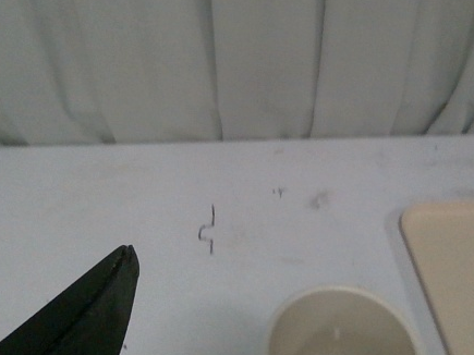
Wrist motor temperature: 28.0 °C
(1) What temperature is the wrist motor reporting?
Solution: The wrist motor is reporting 28.0 °C.
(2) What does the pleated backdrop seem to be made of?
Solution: Pale fabric
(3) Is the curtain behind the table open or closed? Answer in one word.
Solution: Closed
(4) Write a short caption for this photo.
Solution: A dark gripper finger over a white table with two beige objects and a pale curtain behind.
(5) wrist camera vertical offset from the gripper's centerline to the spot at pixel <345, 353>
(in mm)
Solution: Target offset 223 mm down.
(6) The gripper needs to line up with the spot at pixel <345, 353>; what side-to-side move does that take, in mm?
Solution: 51 mm right, roughly.
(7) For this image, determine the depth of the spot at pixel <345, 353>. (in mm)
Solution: Estimated at 328 mm.
